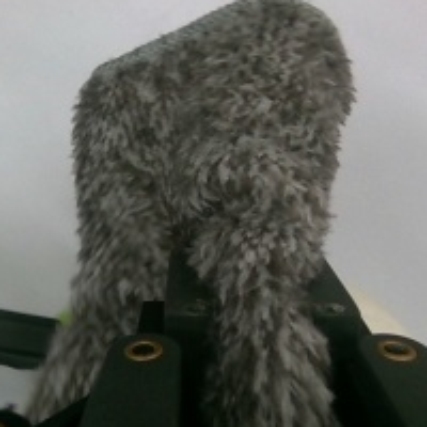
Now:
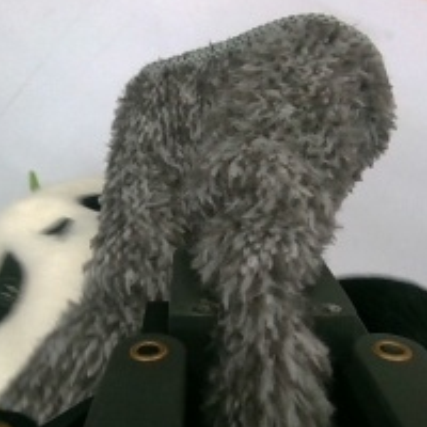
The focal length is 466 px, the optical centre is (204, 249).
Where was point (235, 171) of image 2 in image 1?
moved
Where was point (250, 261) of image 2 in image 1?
moved
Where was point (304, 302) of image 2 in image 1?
on the gripper
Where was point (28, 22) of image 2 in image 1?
out of view
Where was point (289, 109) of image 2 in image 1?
moved
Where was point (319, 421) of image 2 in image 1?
on the gripper
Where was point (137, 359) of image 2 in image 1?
on the gripper
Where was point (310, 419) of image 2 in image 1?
on the gripper
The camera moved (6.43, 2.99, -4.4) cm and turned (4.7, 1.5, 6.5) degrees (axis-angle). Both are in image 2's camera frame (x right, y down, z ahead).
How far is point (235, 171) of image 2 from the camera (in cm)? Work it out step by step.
Same point in image 1: it moved, so can't triangulate
Depth by eye ≈ 9.2 cm
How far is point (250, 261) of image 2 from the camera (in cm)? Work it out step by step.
Same point in image 1: it moved, so can't triangulate
Depth by eye ≈ 8.2 cm
